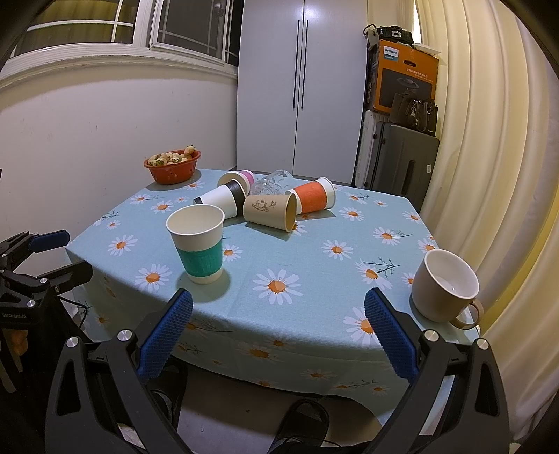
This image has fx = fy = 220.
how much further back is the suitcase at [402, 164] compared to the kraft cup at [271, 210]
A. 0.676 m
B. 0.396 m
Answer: A
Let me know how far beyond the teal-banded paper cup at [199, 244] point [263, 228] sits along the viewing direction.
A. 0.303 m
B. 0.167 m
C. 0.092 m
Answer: B
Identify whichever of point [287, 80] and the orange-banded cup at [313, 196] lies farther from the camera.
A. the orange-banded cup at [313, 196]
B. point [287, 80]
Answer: B
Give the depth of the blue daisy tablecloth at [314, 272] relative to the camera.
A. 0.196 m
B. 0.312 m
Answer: B
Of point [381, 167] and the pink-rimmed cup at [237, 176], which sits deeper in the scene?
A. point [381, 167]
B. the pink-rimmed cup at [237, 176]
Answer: A
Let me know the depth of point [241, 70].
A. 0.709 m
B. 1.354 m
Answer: B
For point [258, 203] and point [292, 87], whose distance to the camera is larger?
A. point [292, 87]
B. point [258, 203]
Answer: A
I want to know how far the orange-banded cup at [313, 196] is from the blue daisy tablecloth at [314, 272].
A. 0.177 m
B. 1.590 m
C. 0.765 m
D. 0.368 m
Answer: A
